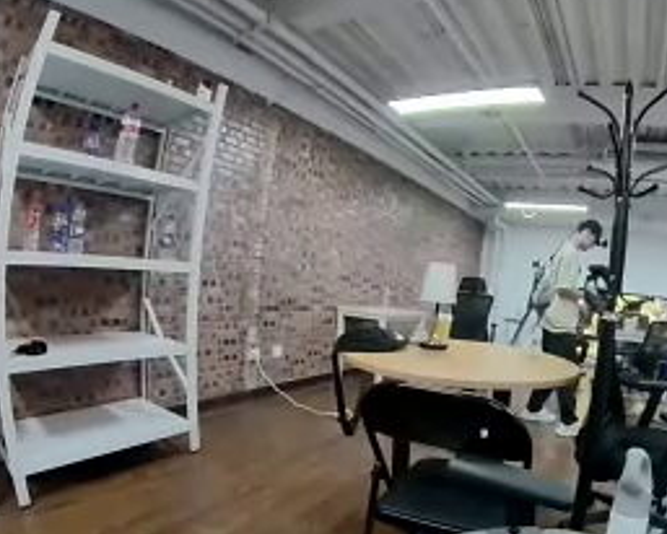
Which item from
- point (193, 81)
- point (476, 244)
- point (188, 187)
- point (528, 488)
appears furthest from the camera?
point (476, 244)

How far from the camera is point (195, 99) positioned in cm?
215.0

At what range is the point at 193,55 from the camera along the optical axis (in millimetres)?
2670

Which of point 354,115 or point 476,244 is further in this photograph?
point 476,244

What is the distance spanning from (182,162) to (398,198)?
2408 mm

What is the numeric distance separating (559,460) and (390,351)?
4.883 ft

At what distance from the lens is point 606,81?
2.664m

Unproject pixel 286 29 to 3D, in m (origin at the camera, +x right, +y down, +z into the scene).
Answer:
(-0.387, -1.526, 2.585)

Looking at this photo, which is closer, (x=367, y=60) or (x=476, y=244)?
(x=367, y=60)

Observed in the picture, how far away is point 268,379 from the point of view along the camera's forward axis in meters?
3.194

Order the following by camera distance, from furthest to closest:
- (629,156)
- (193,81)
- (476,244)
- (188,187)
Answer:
(476,244) → (193,81) → (188,187) → (629,156)

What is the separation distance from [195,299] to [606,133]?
152.22 inches

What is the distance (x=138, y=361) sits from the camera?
8.387 ft

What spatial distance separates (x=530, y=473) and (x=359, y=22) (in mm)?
3224

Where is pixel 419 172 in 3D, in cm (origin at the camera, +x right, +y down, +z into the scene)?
(96.2, -115.0, 469.4)

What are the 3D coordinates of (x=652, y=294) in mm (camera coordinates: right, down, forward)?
(3679, 182, 3575)

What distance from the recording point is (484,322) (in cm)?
388.0

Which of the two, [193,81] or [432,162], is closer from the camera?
[193,81]

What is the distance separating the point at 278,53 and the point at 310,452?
8.541 feet

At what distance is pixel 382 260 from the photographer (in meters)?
4.306

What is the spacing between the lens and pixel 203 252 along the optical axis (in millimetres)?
2881

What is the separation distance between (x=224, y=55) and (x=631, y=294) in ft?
15.446

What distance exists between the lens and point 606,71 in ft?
8.350
